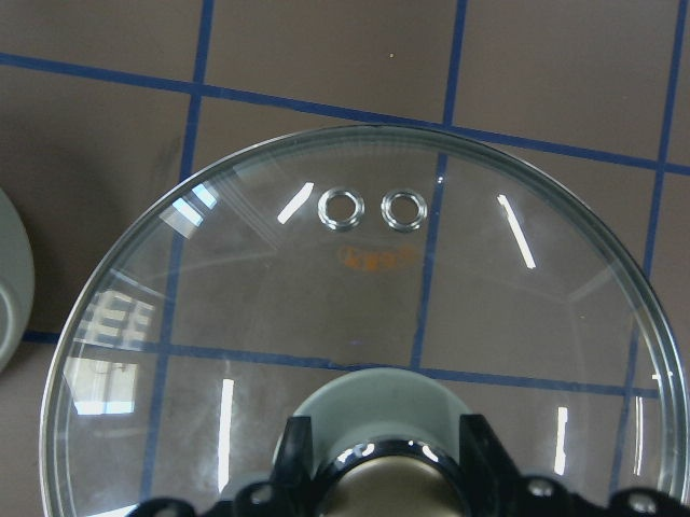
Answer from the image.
The camera is separated from the spot at column 288, row 156 by 20.9cm.
Measured in 3D, the distance from the spot at column 603, row 211 to the spot at column 421, row 488 is 46.7cm.
The spot at column 570, row 213 lies at roughly 21.2cm from the camera.
The spot at column 570, row 213 lies at a distance from the spot at column 57, row 133 of about 42.7cm.
